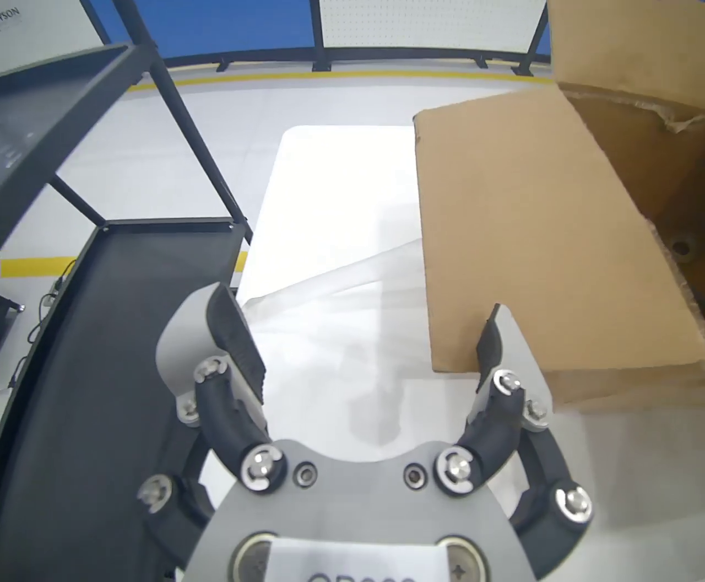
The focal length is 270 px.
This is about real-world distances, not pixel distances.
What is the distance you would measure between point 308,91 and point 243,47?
62.2 cm

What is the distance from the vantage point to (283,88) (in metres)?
1.697

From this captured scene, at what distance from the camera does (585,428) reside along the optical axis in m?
0.228

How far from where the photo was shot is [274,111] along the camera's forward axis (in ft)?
5.176

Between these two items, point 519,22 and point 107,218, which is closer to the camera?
point 107,218

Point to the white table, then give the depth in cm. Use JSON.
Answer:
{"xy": [330, 182], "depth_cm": 37.7}

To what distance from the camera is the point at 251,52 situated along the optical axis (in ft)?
5.795

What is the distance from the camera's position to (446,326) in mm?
138

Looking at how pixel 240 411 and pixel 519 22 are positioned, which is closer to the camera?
pixel 240 411

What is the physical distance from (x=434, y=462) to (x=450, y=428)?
0.652 ft

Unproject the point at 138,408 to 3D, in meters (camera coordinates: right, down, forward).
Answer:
(-0.378, 0.200, 0.426)

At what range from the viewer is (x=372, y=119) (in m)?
1.541

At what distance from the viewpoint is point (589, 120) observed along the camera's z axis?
0.220m

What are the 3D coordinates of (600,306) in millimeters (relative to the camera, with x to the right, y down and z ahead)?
(116, 7, 122)

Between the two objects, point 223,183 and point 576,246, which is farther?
point 223,183

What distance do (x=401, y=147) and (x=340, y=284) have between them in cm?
26.8

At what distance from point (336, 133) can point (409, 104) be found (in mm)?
1526

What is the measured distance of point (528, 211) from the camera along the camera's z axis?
154 millimetres
